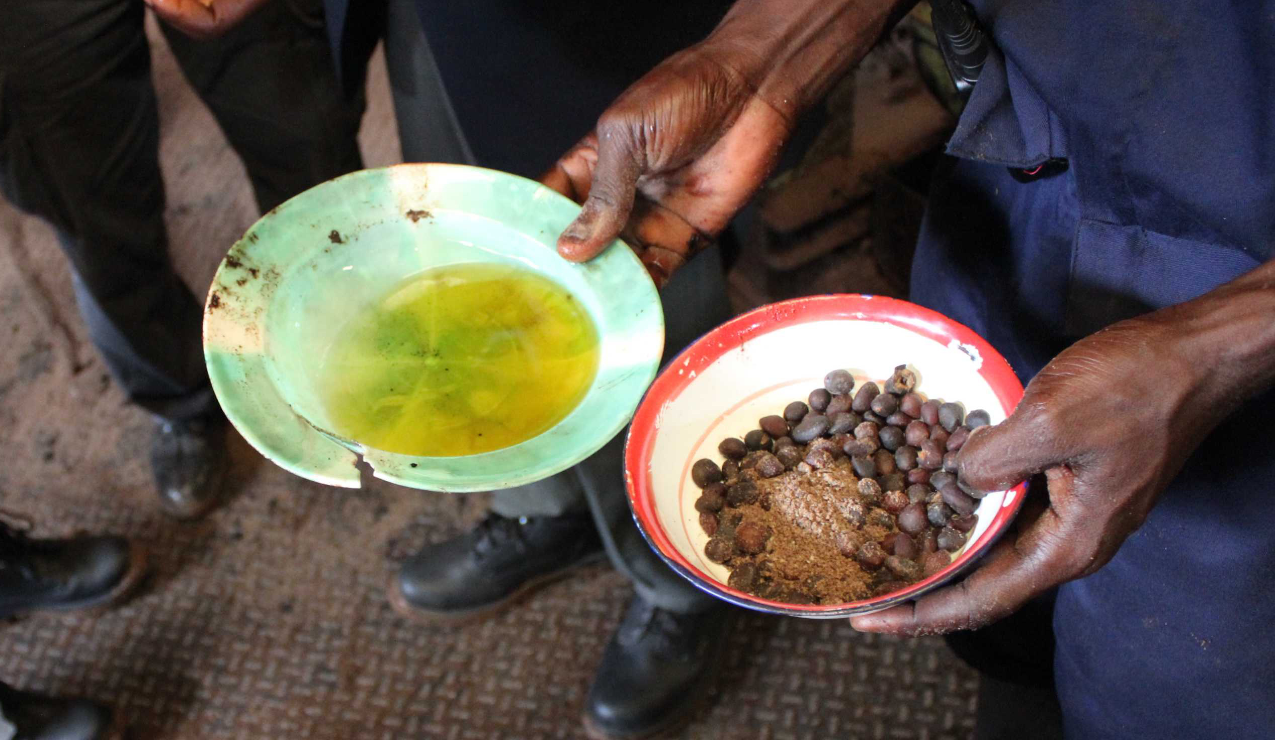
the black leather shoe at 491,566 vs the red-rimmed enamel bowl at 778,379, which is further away The black leather shoe
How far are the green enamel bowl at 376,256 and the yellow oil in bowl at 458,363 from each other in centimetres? 8.0 cm
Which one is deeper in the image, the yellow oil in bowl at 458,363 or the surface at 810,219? The surface at 810,219
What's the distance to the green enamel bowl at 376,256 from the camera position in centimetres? 74.0 cm
